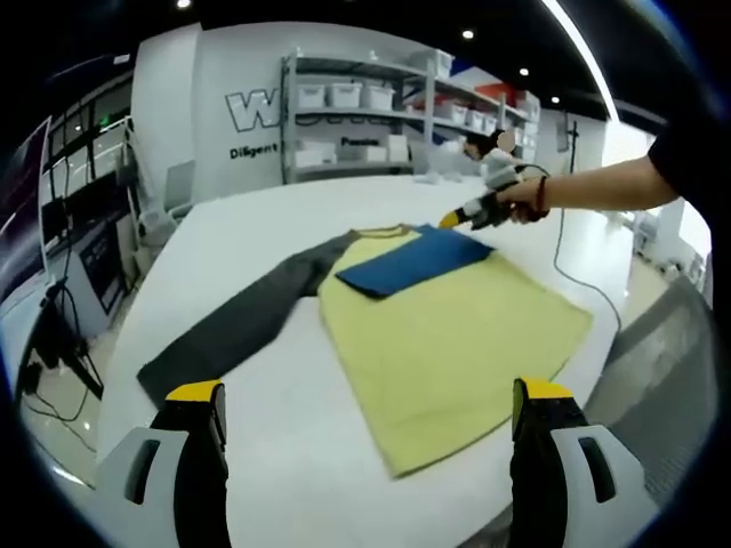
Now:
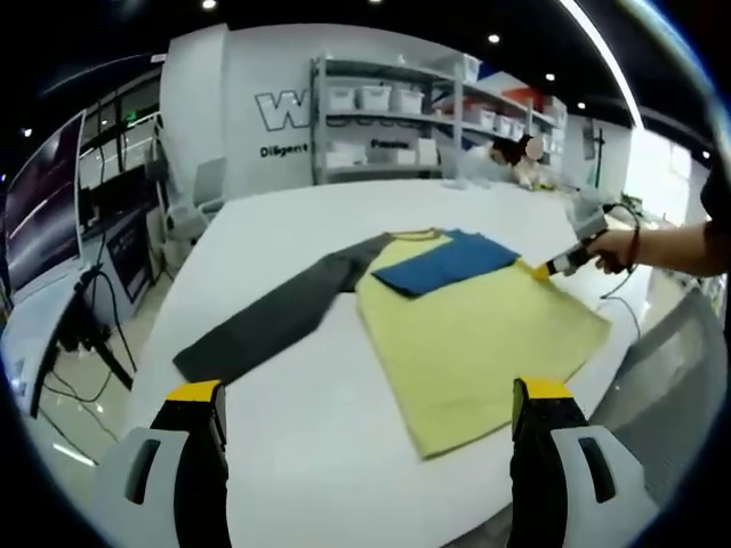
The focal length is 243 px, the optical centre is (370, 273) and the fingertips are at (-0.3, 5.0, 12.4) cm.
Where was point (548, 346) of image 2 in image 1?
[528, 344]
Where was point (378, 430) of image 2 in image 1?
[344, 448]
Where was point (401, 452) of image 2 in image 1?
[370, 471]
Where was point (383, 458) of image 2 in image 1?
[351, 477]
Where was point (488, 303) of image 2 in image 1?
[460, 301]
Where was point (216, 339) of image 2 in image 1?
[178, 351]
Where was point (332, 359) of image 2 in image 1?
[294, 370]
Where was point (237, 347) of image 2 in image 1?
[199, 358]
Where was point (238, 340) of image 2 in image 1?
[200, 351]
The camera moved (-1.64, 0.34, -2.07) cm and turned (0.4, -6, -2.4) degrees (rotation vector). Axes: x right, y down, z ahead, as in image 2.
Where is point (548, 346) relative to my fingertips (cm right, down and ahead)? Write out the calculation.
Match in image 1: (528, 344)
Lens distortion: too large to triangulate
Depth by eye ≈ 24.1 cm
Right of the camera ≈ 22.9 cm
Down from the camera ≈ 9.4 cm
From the fingertips = (right, down, depth) - fingertips = (22.9, 9.4, 24.1) - (-0.3, 5.0, 12.4) = (23.2, 4.4, 11.7) cm
Would the fingertips close on that exact spot? no
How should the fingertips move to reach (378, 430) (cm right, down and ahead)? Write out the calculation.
Match in image 1: (344, 448)
Lens distortion: too large to triangulate
Depth by eye ≈ 17.5 cm
Right of the camera ≈ 0.6 cm
Down from the camera ≈ 13.4 cm
From the fingertips = (right, down, depth) - fingertips = (0.6, 13.4, 17.5) - (-0.3, 5.0, 12.4) = (0.9, 8.4, 5.1) cm
Would the fingertips close on that exact spot? no
